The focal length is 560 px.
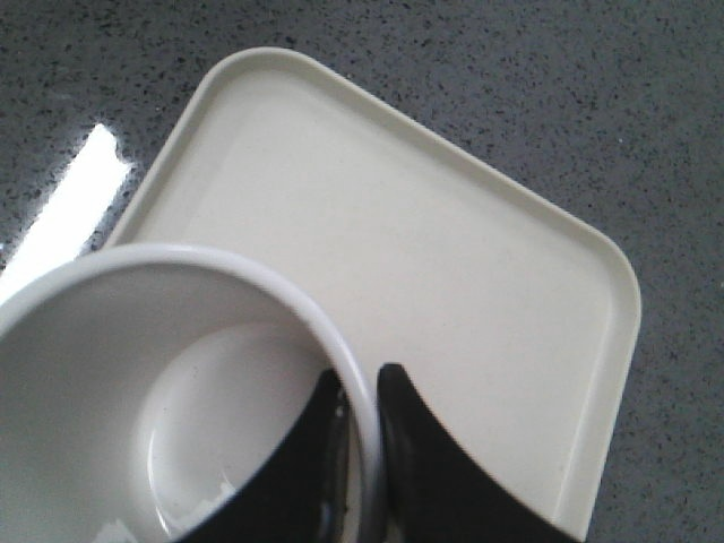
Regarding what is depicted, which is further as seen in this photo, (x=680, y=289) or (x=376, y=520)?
(x=680, y=289)

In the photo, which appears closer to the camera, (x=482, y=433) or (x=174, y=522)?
(x=174, y=522)

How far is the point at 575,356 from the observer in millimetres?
261

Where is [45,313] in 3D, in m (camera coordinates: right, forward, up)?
(-0.060, 0.108, -0.011)

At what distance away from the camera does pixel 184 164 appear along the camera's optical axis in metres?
0.217

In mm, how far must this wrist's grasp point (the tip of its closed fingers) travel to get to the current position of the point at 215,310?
46

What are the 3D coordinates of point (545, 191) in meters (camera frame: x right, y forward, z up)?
(0.092, 0.275, 0.033)

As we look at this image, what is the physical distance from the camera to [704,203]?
0.308m

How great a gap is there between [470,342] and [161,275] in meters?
0.163

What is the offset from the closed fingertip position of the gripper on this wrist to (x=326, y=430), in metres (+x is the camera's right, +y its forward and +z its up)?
(-0.008, -0.030, 0.005)

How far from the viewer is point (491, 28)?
28.2 cm

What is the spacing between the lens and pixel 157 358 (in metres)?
0.142

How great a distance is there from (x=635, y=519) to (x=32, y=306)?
26.8 cm

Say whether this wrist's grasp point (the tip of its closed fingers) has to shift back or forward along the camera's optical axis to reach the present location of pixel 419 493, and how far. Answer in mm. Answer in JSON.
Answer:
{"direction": "back", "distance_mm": 46}

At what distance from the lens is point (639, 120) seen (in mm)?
303

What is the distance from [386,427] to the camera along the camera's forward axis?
9.1cm

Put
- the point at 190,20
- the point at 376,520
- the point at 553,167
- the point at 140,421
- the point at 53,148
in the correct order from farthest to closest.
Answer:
the point at 553,167, the point at 190,20, the point at 53,148, the point at 140,421, the point at 376,520

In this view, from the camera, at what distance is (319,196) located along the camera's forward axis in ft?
0.768

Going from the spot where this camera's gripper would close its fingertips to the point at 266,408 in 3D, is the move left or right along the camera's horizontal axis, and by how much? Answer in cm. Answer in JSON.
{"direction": "left", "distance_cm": 2.8}

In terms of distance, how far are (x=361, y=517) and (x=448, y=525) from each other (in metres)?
0.028

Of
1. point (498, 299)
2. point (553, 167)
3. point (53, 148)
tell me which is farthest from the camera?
point (553, 167)

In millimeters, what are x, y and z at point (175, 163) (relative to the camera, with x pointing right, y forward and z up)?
(-70, 213, 36)

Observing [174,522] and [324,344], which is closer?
[324,344]

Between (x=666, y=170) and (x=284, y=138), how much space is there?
210 mm

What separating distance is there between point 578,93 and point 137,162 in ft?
0.721

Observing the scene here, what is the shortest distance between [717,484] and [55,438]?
0.299m

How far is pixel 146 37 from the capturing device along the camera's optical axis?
0.736 feet
